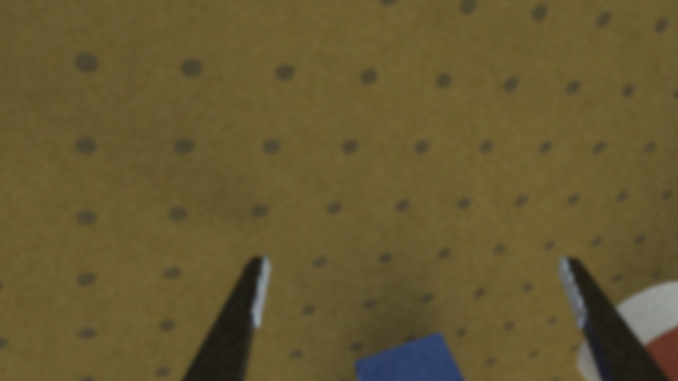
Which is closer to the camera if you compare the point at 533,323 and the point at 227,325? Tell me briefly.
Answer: Going with the point at 227,325.
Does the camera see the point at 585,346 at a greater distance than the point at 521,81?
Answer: yes
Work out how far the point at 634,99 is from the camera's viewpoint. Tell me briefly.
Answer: Its depth is about 14.7 cm.
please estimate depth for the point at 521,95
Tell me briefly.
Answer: Roughly 13.6 cm.
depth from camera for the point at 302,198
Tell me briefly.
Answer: Estimated at 13.7 cm.
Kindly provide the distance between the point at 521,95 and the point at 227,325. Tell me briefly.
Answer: They're about 8.0 cm apart.
